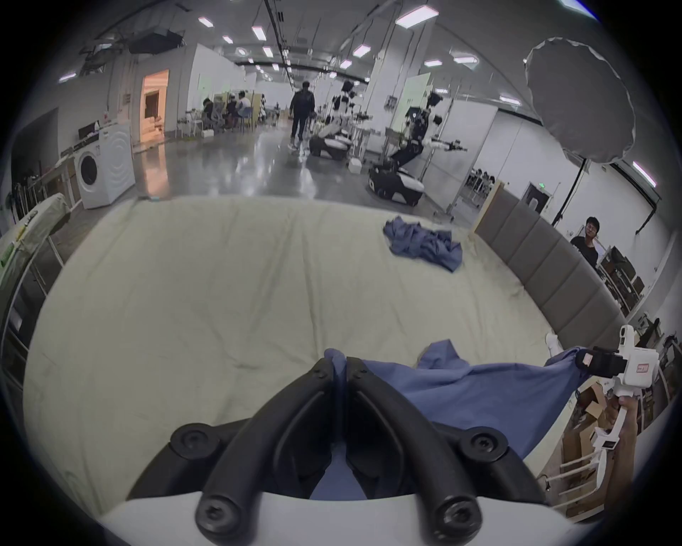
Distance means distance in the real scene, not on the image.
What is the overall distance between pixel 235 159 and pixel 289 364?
3346 millimetres

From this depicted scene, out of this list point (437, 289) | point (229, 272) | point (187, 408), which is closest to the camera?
point (187, 408)

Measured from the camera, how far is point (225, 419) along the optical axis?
21.4 cm

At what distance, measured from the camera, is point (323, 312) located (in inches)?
16.12

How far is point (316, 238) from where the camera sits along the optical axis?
0.601m

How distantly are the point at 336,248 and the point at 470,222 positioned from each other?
3.499 metres

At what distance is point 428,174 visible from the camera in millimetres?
2946

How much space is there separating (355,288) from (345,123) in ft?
12.459

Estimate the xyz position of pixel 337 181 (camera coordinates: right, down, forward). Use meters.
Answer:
(-0.048, -1.235, 2.507)

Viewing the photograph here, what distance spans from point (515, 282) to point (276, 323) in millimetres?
1083

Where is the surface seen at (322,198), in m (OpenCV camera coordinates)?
(-0.187, -0.776, 1.982)

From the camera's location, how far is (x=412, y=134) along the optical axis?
6.614 ft

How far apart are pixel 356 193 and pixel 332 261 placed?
6.685ft

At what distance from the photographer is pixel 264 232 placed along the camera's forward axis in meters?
0.558

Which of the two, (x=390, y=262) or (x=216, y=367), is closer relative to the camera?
(x=216, y=367)

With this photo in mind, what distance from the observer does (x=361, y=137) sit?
332.0 cm

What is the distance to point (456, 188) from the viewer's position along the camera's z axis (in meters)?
2.350

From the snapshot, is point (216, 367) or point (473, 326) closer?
point (216, 367)

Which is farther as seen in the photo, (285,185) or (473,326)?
(285,185)

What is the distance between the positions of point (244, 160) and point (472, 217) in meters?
4.280

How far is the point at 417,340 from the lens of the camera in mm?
414

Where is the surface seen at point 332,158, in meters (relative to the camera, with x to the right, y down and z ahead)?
(-0.154, -2.167, 3.379)

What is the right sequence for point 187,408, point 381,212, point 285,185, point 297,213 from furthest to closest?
point 285,185
point 381,212
point 297,213
point 187,408
